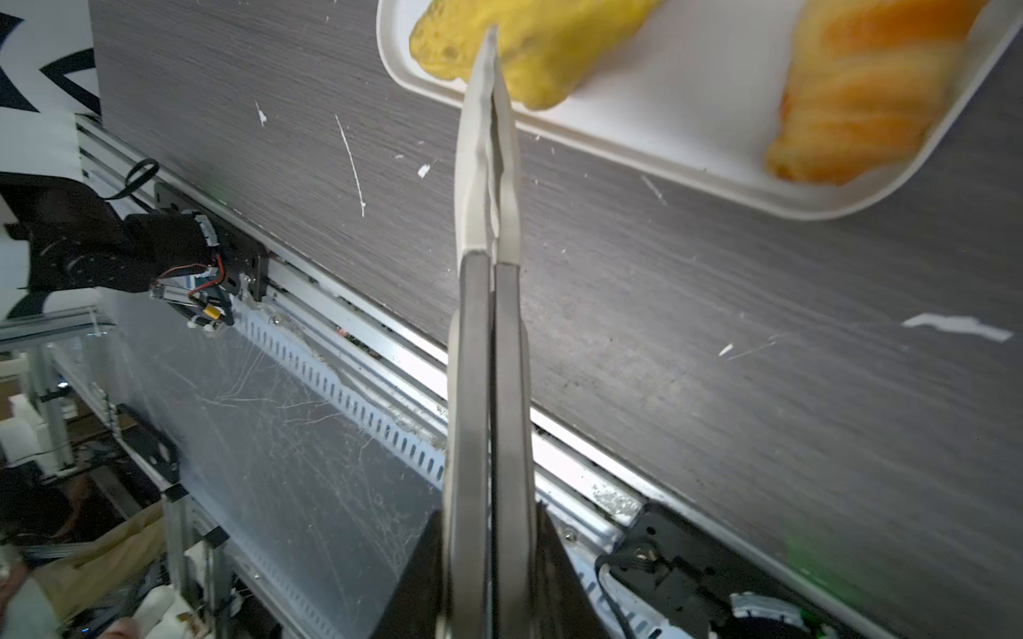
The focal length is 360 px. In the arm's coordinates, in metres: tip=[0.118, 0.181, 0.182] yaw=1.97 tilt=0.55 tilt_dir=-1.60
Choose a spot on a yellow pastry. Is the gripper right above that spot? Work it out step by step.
Yellow pastry: pixel (554, 44)
Where the gripper would land: (610, 345)
Gap right in the image ≈ -0.026 m
Gap up in the image ≈ 0.148 m
Image right, in the arm's axes = (cos(yaw), sin(yaw)) = (cos(1.97), sin(1.97)) = (-0.389, 0.921)
Image up, in the arm's axes = (-sin(yaw), cos(yaw)) = (-0.921, -0.389)
Move = gap right × image right + gap up × image up = -0.026 × (-0.389, 0.921) + 0.148 × (-0.921, -0.389) = (-0.126, -0.082) m
Goal = tip + move = (0.118, 0.181) + (-0.126, -0.082) = (-0.008, 0.099) m
Distance to move = √((-0.126)² + (-0.082)²) = 0.150 m
Lined up (within 0.02 m)? 0.150 ≥ 0.02, so no
